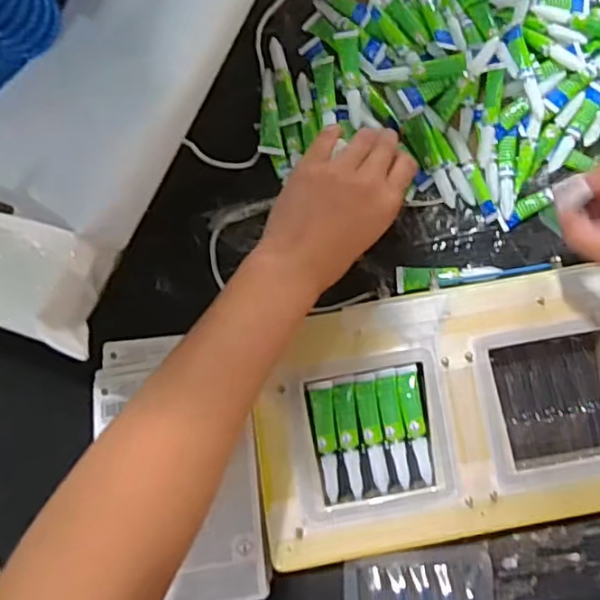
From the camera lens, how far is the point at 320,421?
0.457 metres

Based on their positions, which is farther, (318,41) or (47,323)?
(318,41)

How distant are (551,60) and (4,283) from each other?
40.2cm

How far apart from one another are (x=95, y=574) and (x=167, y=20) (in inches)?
11.27

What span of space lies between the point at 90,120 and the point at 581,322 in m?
0.343

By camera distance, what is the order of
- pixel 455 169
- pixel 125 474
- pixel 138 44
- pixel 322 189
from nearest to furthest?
1. pixel 125 474
2. pixel 138 44
3. pixel 322 189
4. pixel 455 169

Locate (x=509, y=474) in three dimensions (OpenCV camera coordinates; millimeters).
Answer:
(150, 121, 426)

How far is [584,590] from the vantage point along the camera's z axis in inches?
17.42

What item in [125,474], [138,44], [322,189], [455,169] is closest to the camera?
[125,474]

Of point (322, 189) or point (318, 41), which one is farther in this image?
point (318, 41)

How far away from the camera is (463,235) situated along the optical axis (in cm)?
48.3

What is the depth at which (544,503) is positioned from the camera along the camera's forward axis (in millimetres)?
421

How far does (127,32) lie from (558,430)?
1.248 ft

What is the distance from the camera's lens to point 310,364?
1.507 ft

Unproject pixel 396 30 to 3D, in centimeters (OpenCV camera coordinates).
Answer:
(8.0, -21.8, 47.5)

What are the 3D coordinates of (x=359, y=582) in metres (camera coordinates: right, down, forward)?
(0.048, 0.196, 0.458)

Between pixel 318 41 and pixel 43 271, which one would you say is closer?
pixel 43 271

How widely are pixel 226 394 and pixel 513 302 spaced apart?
0.214 m

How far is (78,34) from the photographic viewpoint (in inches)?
14.65

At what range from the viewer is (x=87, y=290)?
39.1 cm

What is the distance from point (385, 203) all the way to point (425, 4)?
0.602ft

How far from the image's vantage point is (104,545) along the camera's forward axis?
0.301 meters

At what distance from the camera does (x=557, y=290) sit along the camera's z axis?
42.8 centimetres
